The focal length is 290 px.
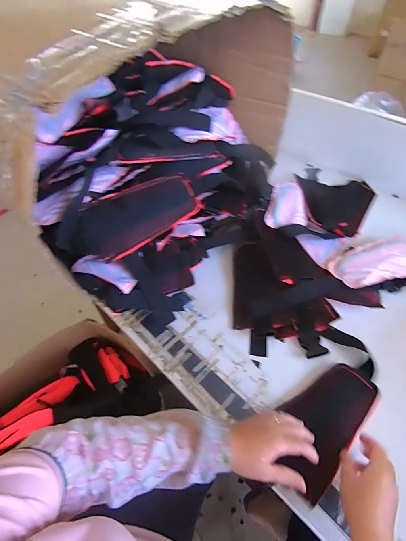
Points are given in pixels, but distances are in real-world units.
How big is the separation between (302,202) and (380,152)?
0.321 meters

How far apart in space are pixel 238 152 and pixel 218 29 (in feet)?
0.899

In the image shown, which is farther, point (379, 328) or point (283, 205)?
point (283, 205)

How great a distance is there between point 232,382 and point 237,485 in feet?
2.370

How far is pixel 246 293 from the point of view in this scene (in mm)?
682

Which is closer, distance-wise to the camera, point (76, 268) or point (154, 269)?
point (76, 268)

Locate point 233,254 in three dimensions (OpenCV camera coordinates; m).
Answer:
(0.077, -0.038, 0.754)

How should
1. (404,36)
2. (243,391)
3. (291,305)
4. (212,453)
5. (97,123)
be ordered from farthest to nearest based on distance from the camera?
1. (404,36)
2. (97,123)
3. (291,305)
4. (243,391)
5. (212,453)

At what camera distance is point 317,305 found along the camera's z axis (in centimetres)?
63.1

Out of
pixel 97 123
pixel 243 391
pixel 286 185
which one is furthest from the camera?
pixel 286 185

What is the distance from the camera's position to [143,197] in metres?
0.610

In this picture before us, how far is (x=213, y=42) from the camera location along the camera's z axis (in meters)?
0.730

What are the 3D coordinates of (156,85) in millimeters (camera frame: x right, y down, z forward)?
(-113, -438, 700)

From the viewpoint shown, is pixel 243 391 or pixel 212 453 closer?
pixel 212 453

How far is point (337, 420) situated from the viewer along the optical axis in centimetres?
50.3

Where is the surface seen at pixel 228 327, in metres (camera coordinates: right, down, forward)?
(0.057, 0.132, 0.650)

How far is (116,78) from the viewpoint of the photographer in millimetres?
726

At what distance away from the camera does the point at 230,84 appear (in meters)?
0.780

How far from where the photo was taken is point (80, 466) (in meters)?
0.313

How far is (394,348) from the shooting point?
1.897ft

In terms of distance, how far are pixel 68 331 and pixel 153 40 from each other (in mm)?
785

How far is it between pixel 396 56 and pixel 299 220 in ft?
6.790

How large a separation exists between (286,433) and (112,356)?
67.5 centimetres
